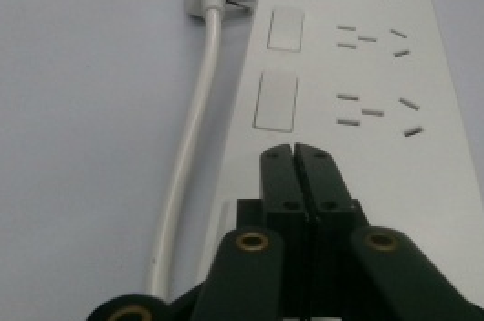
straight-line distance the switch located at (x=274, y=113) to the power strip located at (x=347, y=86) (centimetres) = 3.3
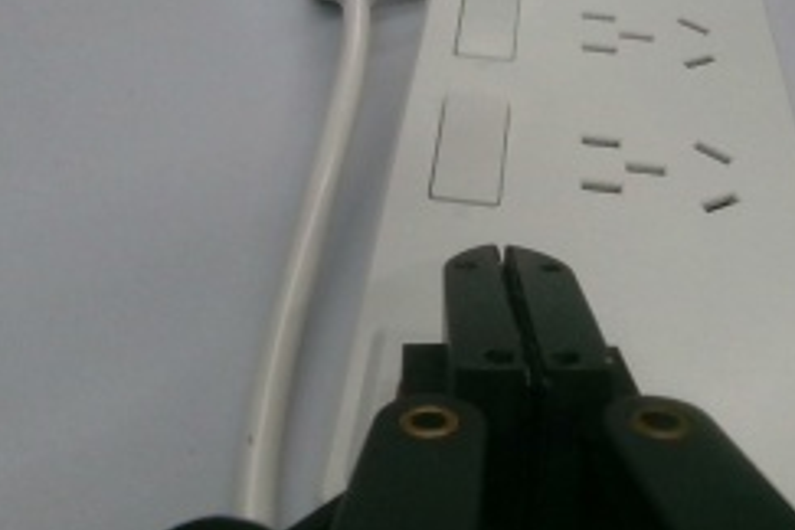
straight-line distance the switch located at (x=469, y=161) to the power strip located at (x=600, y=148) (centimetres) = 2.8
